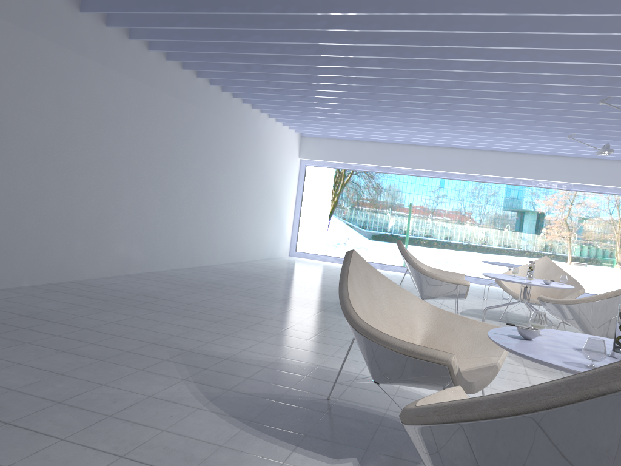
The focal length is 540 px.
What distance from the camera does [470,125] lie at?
7.84 meters

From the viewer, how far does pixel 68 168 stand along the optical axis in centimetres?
492

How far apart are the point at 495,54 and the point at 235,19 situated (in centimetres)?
232

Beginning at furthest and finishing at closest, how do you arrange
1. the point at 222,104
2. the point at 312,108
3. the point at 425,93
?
1. the point at 312,108
2. the point at 222,104
3. the point at 425,93

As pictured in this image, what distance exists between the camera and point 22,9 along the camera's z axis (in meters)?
4.24

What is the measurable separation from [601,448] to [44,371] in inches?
99.1

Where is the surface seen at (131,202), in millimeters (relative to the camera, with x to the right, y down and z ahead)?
(-1951, -328, 5875)

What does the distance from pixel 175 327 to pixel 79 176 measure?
2134 millimetres

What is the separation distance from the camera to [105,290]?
191 inches

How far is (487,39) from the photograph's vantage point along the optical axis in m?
4.45

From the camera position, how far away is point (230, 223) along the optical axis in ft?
27.1

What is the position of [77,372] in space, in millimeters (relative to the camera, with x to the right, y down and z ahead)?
(-1139, 682, 2633)

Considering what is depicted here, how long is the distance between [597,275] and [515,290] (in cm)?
588

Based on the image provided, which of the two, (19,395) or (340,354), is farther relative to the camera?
(340,354)

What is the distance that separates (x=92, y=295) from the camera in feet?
14.9

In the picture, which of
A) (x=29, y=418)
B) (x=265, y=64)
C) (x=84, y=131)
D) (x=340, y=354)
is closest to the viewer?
(x=29, y=418)

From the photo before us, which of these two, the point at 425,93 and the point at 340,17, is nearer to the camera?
the point at 340,17

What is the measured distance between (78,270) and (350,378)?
330 centimetres

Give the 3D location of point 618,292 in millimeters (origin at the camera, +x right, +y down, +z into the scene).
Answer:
(2256, 432, 3934)

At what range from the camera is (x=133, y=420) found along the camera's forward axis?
2.15 metres

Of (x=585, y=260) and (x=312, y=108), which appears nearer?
(x=312, y=108)

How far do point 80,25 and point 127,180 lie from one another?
1.59 metres

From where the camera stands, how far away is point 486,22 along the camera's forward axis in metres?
4.12
